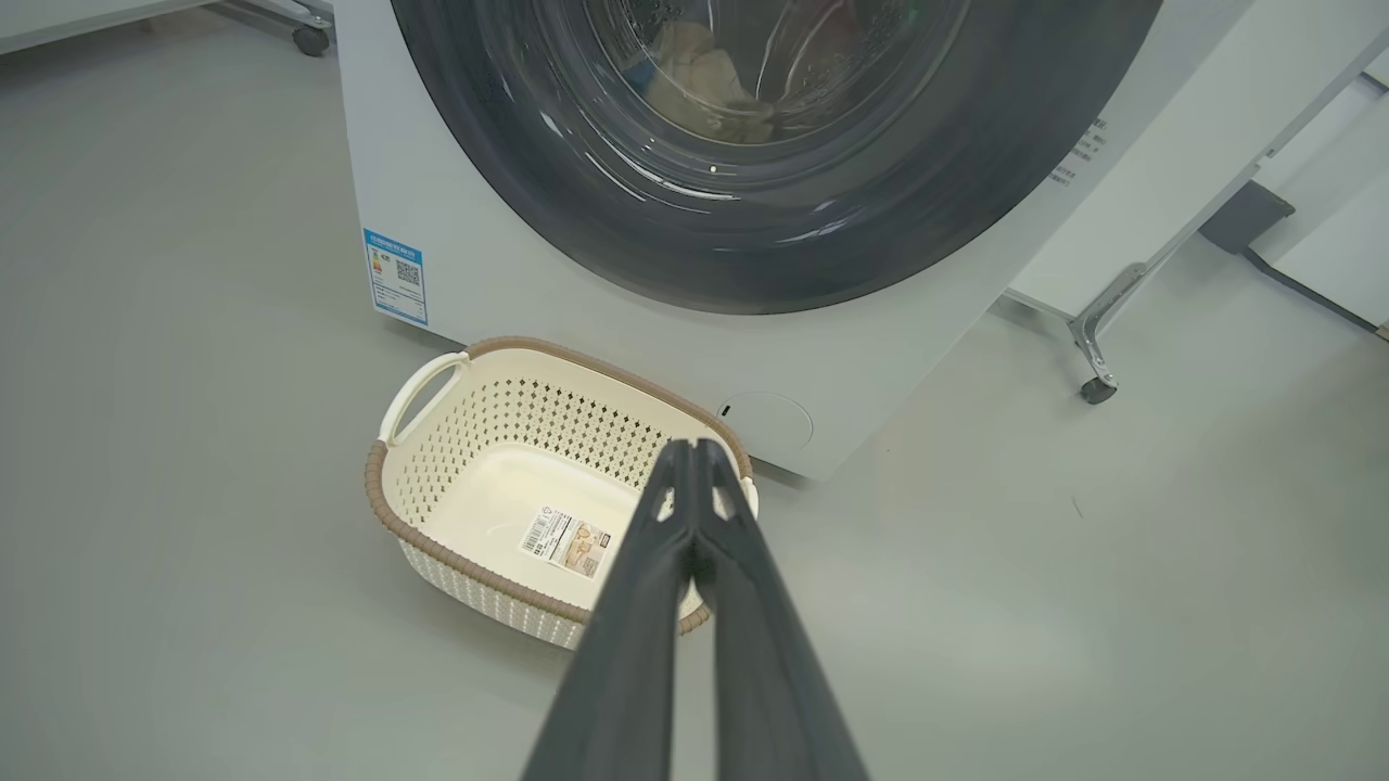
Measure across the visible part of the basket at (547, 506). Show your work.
Physical span ≈ 24.0 cm
Opposite edges: (492, 617), (616, 369)
Span in pixels = √((616 - 492)² + (617 - 369)²) = 277 px
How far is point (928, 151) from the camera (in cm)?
36.3
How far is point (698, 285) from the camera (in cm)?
45.2
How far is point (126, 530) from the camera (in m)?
0.432
